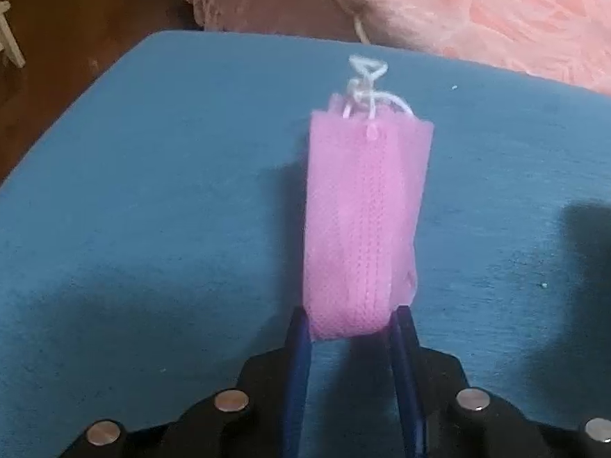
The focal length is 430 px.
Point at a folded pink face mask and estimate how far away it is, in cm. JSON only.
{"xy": [363, 224], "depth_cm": 12.2}
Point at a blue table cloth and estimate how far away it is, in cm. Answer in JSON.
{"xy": [107, 257], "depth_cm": 14.3}
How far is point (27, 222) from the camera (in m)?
0.148
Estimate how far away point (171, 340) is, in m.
0.126
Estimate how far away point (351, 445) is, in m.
0.110
